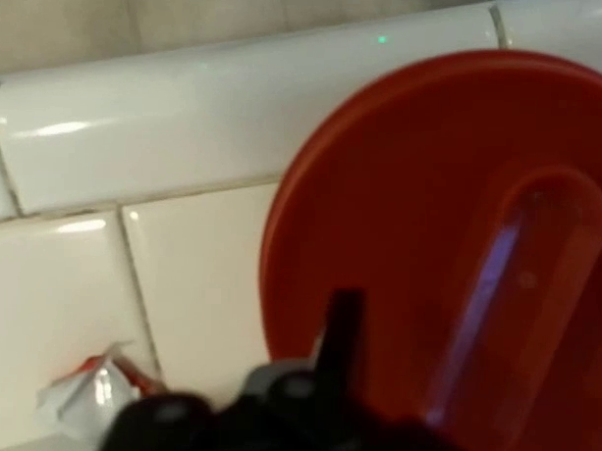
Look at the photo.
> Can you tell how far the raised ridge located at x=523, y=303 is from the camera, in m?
0.155 meters
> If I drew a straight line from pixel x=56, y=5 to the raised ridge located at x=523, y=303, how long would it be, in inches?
44.5 inches
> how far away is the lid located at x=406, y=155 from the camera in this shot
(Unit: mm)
160 millimeters
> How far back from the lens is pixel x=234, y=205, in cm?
23.6 centimeters
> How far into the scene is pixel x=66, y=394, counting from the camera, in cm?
24.8 centimeters
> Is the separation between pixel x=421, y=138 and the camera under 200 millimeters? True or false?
true
